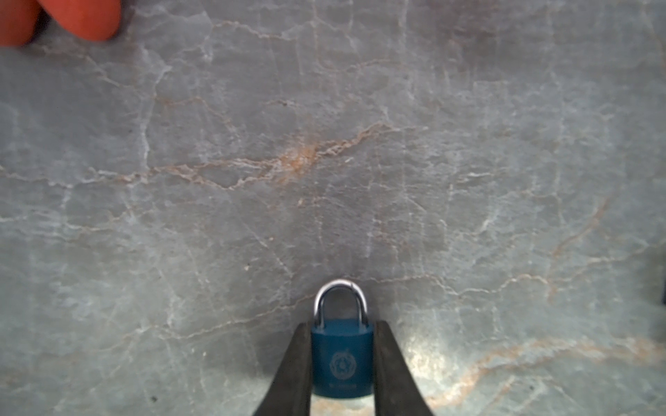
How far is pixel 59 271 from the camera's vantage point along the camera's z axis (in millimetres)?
98

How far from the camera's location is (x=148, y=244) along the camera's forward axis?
9.8 centimetres

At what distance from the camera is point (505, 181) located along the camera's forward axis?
0.10 metres

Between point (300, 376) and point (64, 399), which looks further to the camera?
point (64, 399)

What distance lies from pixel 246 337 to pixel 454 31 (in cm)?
14.4

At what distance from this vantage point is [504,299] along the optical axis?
0.10 meters

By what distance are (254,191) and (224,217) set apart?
0.053ft

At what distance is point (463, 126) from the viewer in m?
0.09

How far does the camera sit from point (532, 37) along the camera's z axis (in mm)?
92

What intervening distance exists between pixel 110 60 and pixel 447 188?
144 millimetres

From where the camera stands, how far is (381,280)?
0.10 meters

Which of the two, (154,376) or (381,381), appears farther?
(154,376)

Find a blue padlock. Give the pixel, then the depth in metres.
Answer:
[342,360], 0.083 metres

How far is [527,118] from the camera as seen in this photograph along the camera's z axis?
0.309 ft

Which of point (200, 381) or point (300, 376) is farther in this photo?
point (200, 381)

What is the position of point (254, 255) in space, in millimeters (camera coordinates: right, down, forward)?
(-35, 20, 98)

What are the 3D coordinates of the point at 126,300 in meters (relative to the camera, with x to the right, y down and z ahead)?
(-0.089, 0.038, 0.099)

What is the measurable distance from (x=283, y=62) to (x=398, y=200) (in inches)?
2.72
